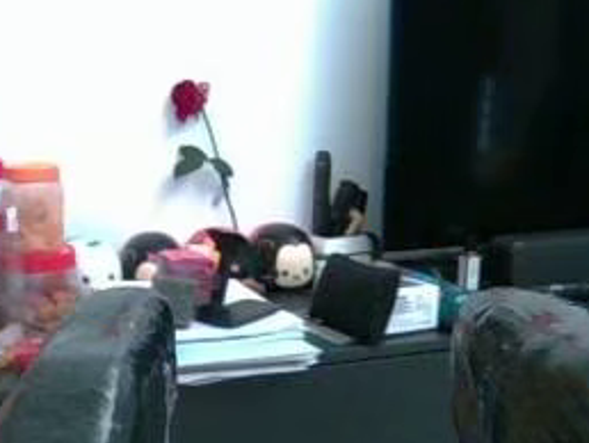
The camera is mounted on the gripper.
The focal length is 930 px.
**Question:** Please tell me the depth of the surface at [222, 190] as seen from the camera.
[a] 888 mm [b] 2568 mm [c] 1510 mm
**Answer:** c

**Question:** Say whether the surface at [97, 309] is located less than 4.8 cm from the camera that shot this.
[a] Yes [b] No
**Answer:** b

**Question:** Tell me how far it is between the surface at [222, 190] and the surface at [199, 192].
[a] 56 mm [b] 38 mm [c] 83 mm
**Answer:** b

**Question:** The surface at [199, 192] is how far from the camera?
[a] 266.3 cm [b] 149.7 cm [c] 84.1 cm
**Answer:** b

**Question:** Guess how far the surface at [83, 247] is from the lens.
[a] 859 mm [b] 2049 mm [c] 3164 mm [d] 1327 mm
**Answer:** d

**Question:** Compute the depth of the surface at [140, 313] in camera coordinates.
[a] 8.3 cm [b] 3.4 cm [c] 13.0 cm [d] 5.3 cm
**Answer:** a

